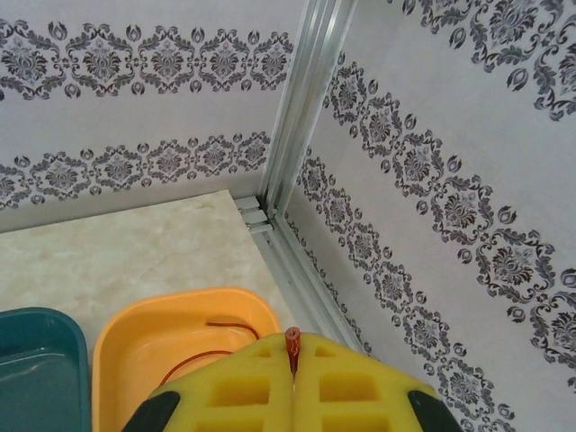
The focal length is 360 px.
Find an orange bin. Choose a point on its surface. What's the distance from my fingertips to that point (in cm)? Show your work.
Where the fingertips would meet: pixel (290, 353), depth ≈ 9.3 cm
Orange bin: pixel (163, 330), depth ≈ 36.5 cm
Ahead = object depth - fingertip depth = 36.5 - 9.3 = 27.2 cm
Right of the fingertips ≈ -13.0 cm
Down from the fingertips ≈ 8.0 cm
Total distance = sqrt(ahead^2 + right^2 + down^2) = sqrt(27.2^2 + (-13.0)^2 + 8.0^2) = 31.2 cm
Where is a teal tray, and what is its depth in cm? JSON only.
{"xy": [45, 380], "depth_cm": 32.0}
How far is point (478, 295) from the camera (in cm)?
30.4
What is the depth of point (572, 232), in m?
0.232
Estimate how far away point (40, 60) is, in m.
0.304
